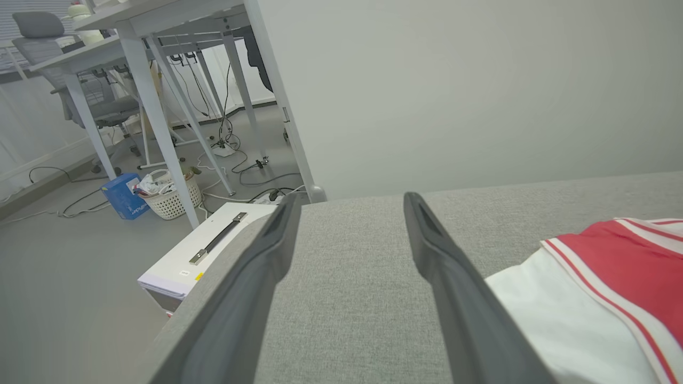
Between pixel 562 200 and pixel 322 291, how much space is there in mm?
282

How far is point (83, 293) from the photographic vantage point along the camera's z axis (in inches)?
35.03

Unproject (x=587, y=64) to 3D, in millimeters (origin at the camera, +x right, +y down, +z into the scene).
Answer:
(400, -194, 404)

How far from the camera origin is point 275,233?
83 millimetres

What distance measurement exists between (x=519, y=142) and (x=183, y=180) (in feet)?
3.314

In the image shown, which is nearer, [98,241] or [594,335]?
[594,335]

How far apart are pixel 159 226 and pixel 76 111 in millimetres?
1334

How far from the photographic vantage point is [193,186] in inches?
48.05

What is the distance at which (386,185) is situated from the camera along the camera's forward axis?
62.0cm

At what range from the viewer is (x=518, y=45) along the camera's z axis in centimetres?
41.4

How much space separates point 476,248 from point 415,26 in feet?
1.237

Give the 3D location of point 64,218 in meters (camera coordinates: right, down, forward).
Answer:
(-1.728, 0.218, 1.541)

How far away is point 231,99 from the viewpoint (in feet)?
9.113

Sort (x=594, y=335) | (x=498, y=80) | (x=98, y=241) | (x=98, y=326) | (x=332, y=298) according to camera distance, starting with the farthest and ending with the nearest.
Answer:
(x=98, y=241)
(x=98, y=326)
(x=498, y=80)
(x=332, y=298)
(x=594, y=335)

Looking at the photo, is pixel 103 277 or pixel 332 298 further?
pixel 103 277

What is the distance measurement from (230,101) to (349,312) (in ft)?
9.835

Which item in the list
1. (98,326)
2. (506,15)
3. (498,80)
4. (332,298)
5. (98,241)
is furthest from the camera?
(98,241)

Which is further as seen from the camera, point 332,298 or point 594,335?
point 332,298

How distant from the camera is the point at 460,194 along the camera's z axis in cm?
34.4

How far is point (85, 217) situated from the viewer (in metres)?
1.488

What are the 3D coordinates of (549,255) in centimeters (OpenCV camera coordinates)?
(18.0, 6.2, 22.0)

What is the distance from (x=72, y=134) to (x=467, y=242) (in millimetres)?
3171

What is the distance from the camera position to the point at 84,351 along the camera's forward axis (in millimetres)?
678
